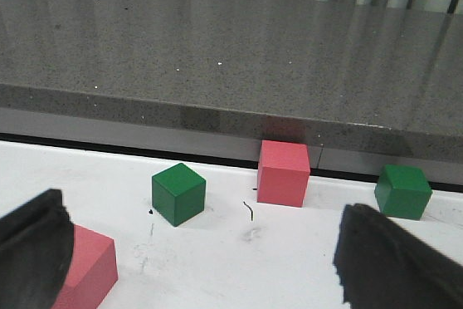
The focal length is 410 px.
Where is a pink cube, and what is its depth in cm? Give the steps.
Position in the image: (284, 170)
Endpoints: (280, 203), (287, 143)
Apparent span = √((287 - 280)² + (203 - 143)²) = 60 px
Actual span ≈ 8.0 cm
Distance from the camera = focal length × actual span / apparent span = 410 × 8.0 / 60 = 54.7 cm
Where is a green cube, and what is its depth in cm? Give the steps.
Position in the image: (178, 188)
Endpoints: (154, 207), (203, 178)
Apparent span = √((203 - 154)² + (207 - 178)²) = 57 px
Actual span ≈ 7.2 cm
Distance from the camera = focal length × actual span / apparent span = 410 × 7.2 / 57 = 51.8 cm
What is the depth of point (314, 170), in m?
0.598
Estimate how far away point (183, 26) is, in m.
0.819
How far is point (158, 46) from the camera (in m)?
0.721
